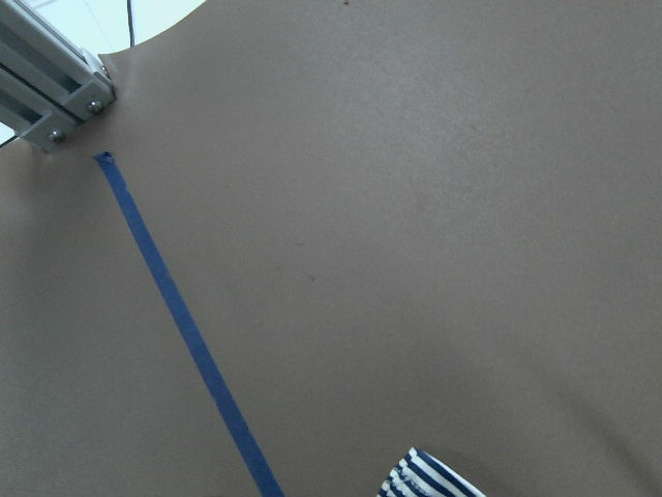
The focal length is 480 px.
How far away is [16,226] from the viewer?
317 mm

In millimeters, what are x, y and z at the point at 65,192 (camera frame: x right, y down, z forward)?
(-175, -36, 314)

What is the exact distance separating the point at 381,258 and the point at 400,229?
0.060 feet

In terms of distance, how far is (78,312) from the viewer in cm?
28.5

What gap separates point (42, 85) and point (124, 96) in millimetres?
50

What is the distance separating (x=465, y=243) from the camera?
23.8cm

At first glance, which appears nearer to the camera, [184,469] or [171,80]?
[184,469]

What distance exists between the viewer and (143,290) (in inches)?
10.95

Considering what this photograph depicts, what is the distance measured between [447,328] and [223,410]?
0.395ft

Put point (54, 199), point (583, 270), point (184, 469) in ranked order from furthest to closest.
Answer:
point (54, 199)
point (184, 469)
point (583, 270)

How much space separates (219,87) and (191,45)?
4.4 centimetres

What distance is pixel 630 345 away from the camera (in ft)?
0.680

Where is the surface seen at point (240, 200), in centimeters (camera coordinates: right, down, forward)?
(-5.4, -2.7, 27.9)

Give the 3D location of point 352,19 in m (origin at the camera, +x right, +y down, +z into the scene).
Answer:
(0.012, -0.141, 0.296)

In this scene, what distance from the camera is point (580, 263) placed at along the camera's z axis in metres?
0.222

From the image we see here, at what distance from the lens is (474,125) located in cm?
25.5

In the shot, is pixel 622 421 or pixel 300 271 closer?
pixel 622 421

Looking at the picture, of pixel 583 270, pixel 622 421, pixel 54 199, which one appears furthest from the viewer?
pixel 54 199

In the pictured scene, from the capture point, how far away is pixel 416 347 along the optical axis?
0.753ft

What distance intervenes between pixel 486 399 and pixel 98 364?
0.688 feet

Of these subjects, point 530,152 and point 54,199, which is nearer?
point 530,152

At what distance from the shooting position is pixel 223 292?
0.265m

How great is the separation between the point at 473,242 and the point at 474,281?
0.064 feet
